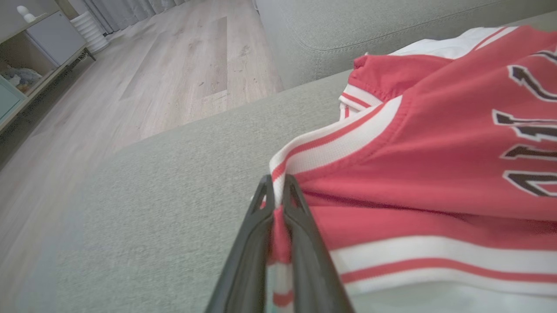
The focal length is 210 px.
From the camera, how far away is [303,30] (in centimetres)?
41.9

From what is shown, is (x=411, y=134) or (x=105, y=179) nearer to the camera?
(x=411, y=134)

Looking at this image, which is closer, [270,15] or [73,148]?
[270,15]

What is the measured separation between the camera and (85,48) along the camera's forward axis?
2015 millimetres

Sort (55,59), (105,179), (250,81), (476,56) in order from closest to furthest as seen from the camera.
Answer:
(476,56) → (105,179) → (250,81) → (55,59)

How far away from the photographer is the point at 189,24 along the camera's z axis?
190.4 centimetres

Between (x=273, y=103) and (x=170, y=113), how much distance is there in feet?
3.171

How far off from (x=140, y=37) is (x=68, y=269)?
106.03 inches

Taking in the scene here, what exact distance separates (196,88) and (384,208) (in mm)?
1191

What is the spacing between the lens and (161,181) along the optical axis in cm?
20.9

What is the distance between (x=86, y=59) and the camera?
2.203 meters

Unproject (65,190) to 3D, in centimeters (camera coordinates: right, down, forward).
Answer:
(-93.2, 10.8, 88.6)

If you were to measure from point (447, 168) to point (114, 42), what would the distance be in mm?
3236

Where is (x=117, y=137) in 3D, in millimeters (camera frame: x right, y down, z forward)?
(-800, -141, 1032)

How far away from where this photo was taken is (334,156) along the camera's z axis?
0.110 m

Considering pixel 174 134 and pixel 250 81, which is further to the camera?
pixel 250 81

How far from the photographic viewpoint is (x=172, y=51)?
1.565 metres

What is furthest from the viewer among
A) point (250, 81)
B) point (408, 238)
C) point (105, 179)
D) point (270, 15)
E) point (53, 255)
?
point (250, 81)

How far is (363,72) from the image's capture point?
6.90 inches

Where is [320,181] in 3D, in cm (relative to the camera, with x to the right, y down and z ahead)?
(2.1, 0.8, 10.8)

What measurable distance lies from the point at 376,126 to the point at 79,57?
3.266 meters

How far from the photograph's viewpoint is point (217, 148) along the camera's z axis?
0.213m

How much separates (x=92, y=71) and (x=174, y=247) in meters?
2.538
